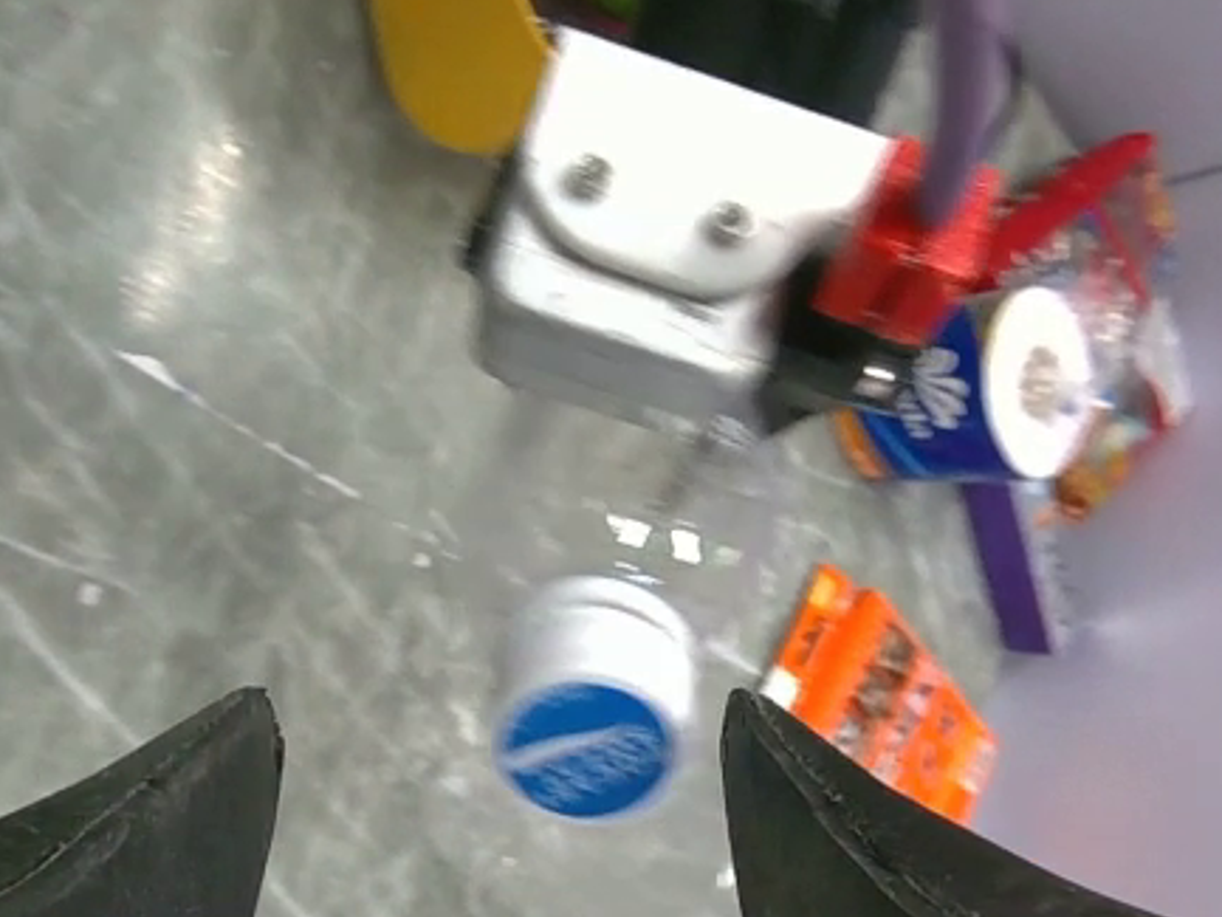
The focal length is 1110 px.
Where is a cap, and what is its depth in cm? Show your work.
Position in the image: (599, 664)
Opposite edges: (583, 820), (610, 578)
Size in the image = √((610 − 583)² + (820 − 578)²) = 244 px
Real size ≈ 3.5 cm
Distance = focal length × real size ÷ size in the image = 1110 × 3.5 ÷ 244 = 15.9 cm
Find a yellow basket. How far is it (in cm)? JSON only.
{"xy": [461, 38], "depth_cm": 40.5}
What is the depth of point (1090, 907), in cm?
7.7
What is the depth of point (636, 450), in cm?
17.2
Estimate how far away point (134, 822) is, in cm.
9.9
